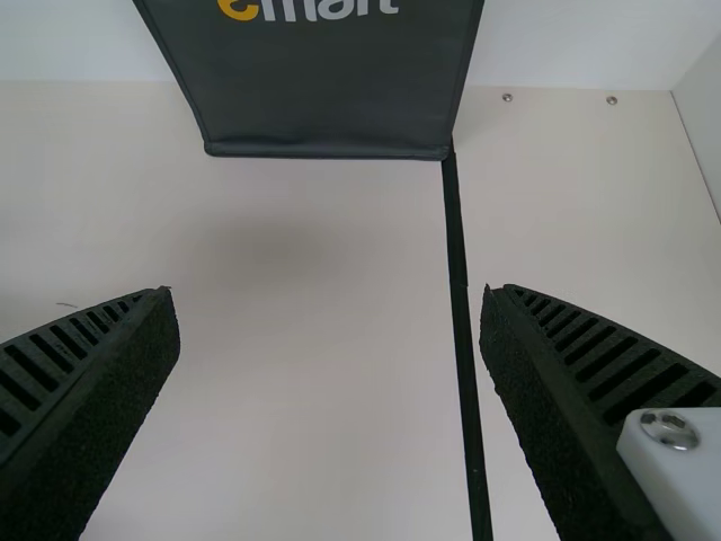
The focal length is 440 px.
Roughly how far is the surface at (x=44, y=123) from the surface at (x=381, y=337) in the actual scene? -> Approx. 19.5 inches.
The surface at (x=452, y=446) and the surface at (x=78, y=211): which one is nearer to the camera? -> The surface at (x=452, y=446).
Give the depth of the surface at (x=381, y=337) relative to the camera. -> Approx. 17.4 inches.
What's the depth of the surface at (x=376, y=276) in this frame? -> Approx. 18.4 inches.
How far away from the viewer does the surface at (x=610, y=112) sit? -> Approx. 22.5 inches.
